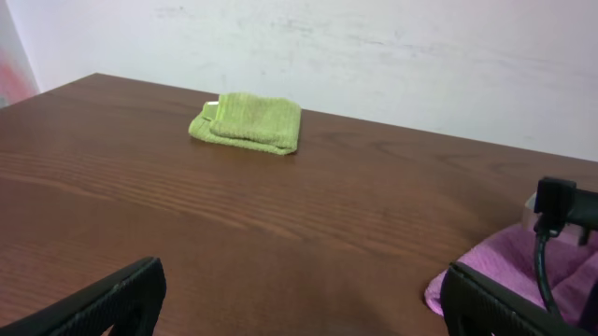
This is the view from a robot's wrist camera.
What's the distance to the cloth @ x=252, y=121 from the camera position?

48.2 centimetres

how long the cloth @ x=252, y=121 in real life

15.9 centimetres

